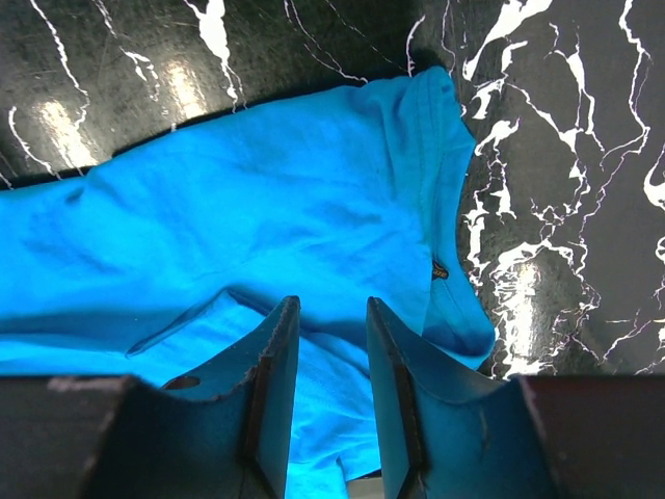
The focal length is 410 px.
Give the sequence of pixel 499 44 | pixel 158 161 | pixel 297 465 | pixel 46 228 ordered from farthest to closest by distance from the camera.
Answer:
pixel 297 465, pixel 46 228, pixel 158 161, pixel 499 44

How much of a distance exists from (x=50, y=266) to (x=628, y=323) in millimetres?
366

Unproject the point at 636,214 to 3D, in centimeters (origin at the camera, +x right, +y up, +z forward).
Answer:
(16.4, 2.2, 22.1)

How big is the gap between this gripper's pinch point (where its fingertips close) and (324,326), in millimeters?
111

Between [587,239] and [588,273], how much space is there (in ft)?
0.09

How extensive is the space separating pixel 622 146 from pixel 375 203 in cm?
12.5

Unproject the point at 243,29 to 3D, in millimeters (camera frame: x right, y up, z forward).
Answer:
(-39, 94, 169)

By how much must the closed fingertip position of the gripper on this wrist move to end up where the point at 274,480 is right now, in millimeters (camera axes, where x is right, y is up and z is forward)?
(-12, -31, -59)

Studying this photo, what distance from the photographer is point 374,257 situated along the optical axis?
0.743 ft

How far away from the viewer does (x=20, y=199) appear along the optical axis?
0.682ft

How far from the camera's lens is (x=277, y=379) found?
93 mm

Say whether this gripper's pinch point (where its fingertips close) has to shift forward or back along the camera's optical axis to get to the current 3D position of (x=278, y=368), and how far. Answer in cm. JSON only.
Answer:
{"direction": "back", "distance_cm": 5.4}

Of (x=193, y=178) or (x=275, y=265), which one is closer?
(x=193, y=178)

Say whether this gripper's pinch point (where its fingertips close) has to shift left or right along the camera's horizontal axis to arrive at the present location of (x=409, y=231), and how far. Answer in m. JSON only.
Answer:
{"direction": "right", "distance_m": 0.040}

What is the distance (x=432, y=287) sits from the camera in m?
0.24

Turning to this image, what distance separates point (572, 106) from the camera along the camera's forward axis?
187mm

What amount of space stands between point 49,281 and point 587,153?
306mm

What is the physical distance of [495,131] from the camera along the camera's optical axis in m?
0.19

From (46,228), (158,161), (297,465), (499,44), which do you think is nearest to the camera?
(499,44)

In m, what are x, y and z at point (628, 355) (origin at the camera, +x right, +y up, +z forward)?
(0.210, -0.073, 0.290)

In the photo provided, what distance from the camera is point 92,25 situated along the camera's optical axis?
0.17 m

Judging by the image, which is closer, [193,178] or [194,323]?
[193,178]

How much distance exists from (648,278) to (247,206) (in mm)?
243

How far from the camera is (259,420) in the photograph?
2.84 inches

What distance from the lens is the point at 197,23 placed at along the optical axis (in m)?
0.17

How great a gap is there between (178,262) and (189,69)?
103mm
